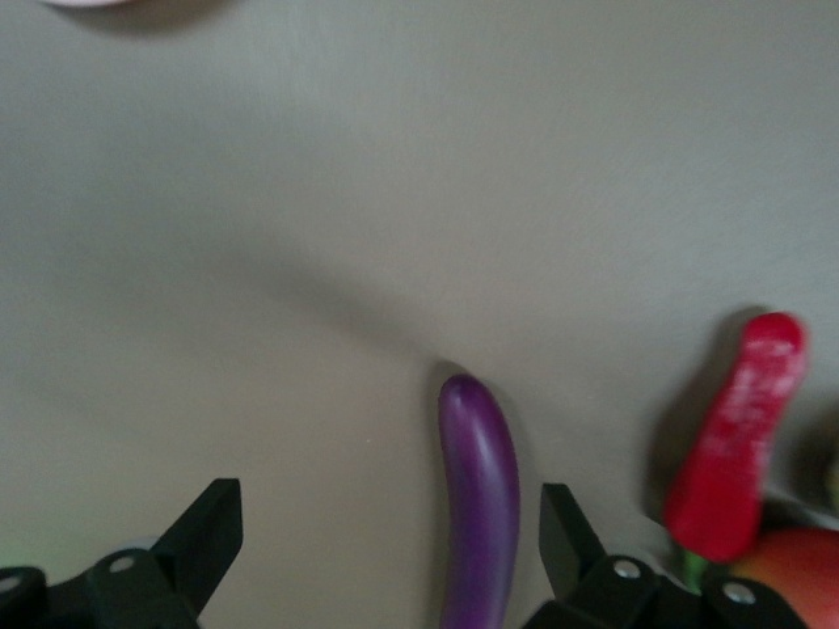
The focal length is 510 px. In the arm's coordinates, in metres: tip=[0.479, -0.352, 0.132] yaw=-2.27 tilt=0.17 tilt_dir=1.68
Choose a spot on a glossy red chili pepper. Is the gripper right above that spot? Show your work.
Glossy red chili pepper: pixel (712, 507)
Spot straight below the gripper: (432, 378)
Offset right in the picture ≈ 0.150 m
Offset up in the picture ≈ -0.060 m
Picture right, in the arm's axes = (cos(yaw), sin(yaw)) = (cos(-2.27), sin(-2.27)) = (-0.644, -0.765)
Picture up, in the arm's axes = (-sin(yaw), cos(yaw)) = (0.765, -0.644)
Move = offset right · picture right + offset up · picture up = 0.150 · (-0.644, -0.765) + (-0.060) · (0.765, -0.644) = (-0.143, -0.076) m
New position = tip + move = (0.479, -0.352) + (-0.143, -0.076) = (0.336, -0.428) m
Distance to move = √((-0.143)² + (-0.076)²) = 0.162 m
Lined up (within 0.02 m)? 0.162 ≥ 0.02, so no
